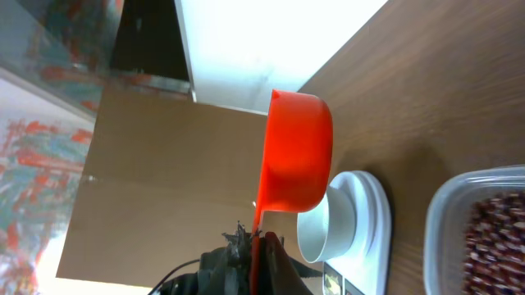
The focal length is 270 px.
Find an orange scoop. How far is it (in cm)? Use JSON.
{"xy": [299, 130], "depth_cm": 11.0}
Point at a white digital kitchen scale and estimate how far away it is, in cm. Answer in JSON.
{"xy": [362, 265], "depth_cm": 35.7}
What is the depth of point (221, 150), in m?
1.195
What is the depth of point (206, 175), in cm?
116.7
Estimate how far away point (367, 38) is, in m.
0.497
